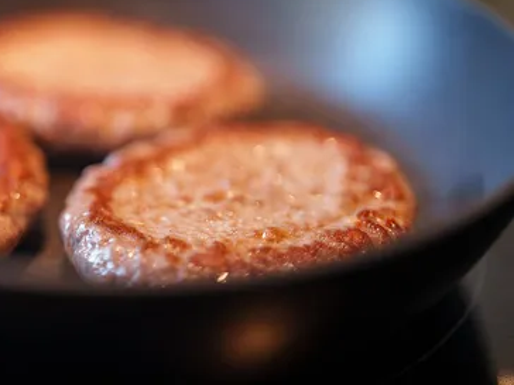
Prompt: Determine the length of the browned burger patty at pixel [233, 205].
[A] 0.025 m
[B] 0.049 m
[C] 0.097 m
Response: C

